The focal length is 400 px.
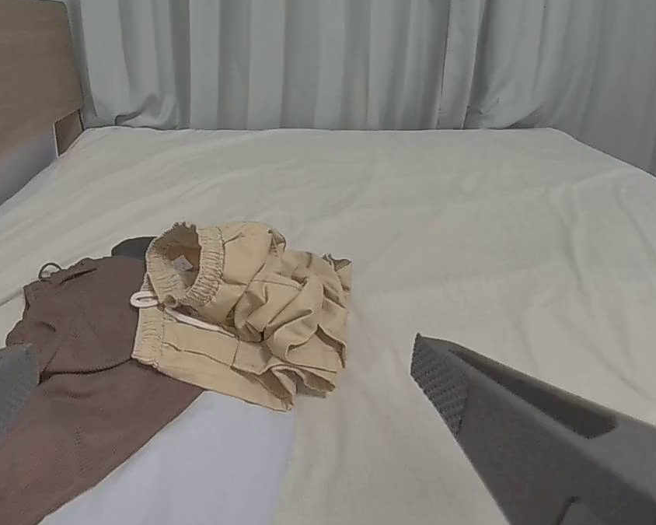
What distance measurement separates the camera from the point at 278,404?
0.439m

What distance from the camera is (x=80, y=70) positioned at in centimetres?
108.4

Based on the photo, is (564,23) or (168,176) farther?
(564,23)

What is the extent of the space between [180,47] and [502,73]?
125.6 centimetres

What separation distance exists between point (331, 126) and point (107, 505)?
1406 mm

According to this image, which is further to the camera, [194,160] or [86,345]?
[194,160]

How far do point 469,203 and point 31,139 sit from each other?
1174 mm

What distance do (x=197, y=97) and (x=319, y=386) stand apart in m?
1.181

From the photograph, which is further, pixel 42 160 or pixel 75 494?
pixel 42 160

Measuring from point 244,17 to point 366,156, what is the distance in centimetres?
62.8

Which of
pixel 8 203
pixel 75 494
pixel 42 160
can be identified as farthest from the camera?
pixel 42 160

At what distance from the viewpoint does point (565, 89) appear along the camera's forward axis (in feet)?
5.259

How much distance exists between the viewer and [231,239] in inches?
18.34

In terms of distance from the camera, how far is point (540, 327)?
1.950ft

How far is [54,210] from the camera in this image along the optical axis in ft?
2.293

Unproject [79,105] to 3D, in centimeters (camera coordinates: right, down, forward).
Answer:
(-85.0, -51.8, 114.0)

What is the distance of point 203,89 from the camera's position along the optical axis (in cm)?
128.3

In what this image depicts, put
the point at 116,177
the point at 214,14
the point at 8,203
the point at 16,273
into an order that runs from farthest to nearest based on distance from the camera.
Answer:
the point at 214,14 → the point at 116,177 → the point at 8,203 → the point at 16,273

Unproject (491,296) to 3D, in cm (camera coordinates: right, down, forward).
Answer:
(25.5, 6.0, 64.9)

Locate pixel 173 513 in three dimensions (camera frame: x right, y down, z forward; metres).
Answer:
(-0.108, 0.208, 0.296)

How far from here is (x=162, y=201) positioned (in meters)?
0.810

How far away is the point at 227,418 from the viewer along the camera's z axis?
0.391 metres

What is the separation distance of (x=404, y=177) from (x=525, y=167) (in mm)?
433
